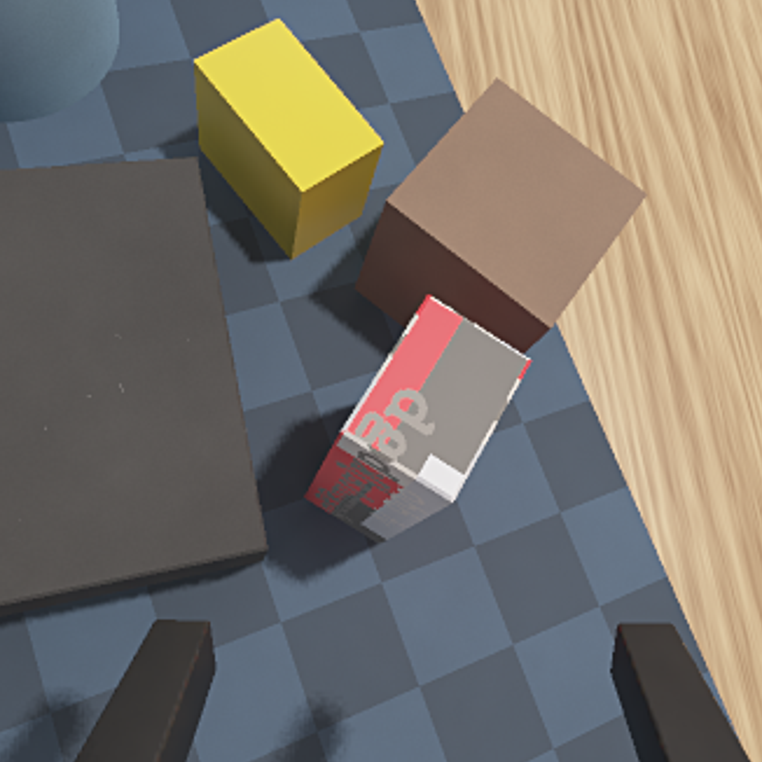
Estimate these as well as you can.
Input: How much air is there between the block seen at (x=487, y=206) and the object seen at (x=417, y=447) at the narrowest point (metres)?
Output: 0.025
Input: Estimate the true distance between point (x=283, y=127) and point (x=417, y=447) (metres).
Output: 0.109
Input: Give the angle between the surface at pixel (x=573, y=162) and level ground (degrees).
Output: 0
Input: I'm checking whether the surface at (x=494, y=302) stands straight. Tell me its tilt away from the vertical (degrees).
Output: 1
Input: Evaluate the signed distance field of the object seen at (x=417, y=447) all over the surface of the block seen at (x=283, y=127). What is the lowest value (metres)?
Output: 0.052
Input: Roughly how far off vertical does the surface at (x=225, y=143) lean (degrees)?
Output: 0
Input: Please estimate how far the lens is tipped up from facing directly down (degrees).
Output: 21
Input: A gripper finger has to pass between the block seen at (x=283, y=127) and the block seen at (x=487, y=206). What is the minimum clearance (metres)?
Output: 0.014
